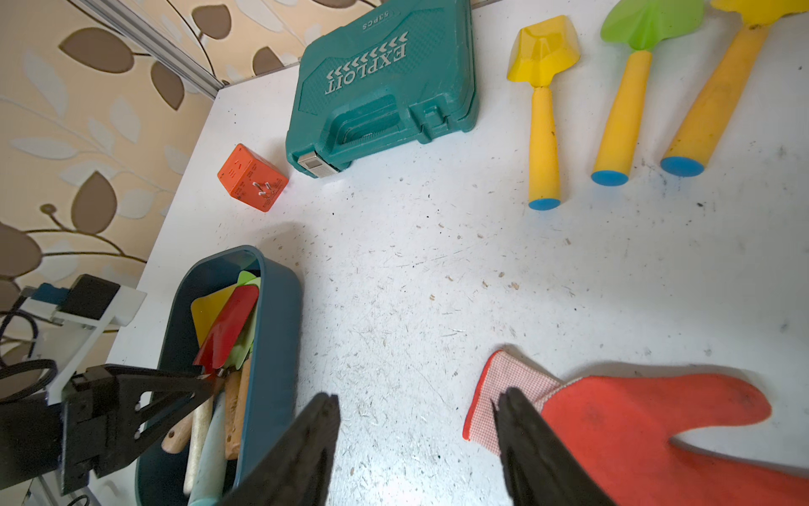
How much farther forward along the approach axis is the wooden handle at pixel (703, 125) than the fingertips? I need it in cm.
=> 15.2 cm
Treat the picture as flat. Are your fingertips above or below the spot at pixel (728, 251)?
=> below
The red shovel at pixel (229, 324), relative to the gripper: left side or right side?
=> left
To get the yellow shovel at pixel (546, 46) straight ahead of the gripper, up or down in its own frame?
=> up
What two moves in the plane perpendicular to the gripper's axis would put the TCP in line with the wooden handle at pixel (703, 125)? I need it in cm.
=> right: 20.4 cm, up: 7.1 cm
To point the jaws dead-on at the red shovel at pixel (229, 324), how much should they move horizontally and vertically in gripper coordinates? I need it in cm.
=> left: 21.3 cm, down: 13.2 cm
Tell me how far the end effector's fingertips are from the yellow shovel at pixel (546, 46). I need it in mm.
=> 317 mm
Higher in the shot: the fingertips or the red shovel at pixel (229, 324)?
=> the red shovel at pixel (229, 324)
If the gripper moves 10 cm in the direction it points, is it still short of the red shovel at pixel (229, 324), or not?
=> yes
